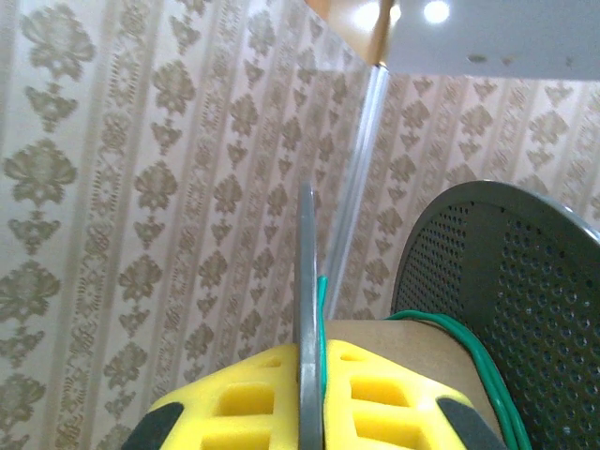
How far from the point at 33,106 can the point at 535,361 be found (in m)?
0.46

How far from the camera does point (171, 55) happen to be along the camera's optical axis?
47.3cm

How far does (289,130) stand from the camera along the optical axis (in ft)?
2.36

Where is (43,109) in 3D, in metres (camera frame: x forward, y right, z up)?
(0.372, -0.267, 0.120)

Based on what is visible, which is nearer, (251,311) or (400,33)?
(251,311)

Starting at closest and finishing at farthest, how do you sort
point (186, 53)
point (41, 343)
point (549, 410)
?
point (549, 410) → point (41, 343) → point (186, 53)

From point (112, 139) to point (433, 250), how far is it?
416 mm

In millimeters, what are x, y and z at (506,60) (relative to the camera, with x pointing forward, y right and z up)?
(2213, 1246, 1011)

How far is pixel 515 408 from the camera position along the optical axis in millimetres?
102

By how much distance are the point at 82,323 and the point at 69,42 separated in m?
0.33

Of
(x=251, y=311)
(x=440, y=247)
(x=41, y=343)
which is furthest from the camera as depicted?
(x=251, y=311)

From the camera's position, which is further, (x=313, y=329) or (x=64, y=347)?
(x=64, y=347)

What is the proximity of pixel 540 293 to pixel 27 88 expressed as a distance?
17.81 inches

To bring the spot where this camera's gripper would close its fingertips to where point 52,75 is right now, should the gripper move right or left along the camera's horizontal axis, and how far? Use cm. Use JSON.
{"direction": "left", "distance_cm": 25.9}

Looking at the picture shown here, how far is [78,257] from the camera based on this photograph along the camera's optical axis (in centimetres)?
44.0

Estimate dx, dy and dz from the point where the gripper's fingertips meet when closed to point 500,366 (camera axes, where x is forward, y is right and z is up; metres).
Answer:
(0.020, 0.060, -0.010)

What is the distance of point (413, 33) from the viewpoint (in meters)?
2.03

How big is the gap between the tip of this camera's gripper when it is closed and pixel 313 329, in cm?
2.9

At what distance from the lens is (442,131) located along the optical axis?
2.831ft

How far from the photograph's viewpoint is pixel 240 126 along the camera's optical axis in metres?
0.61

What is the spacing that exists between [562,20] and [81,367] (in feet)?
9.02

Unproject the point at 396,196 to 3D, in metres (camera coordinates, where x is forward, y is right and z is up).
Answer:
(0.920, 0.234, 0.074)

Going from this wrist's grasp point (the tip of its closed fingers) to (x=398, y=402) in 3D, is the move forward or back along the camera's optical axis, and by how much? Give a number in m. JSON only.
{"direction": "back", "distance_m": 0.024}

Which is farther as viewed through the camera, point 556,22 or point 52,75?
point 556,22

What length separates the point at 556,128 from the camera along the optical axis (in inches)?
29.28

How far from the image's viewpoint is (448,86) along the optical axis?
0.85 meters

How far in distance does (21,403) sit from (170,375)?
223mm
